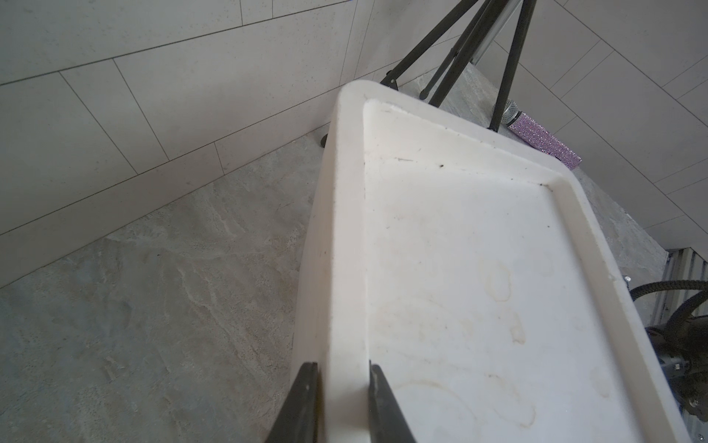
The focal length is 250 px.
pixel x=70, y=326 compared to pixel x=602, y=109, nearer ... Pixel x=70, y=326.
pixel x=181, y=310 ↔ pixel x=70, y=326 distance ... 113 mm.
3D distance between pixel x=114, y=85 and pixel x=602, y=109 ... 951 mm.
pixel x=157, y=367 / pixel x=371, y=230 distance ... 316 mm.
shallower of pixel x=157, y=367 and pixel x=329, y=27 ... Pixel x=157, y=367.
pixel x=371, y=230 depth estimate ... 129 mm.
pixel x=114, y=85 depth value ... 228 mm.
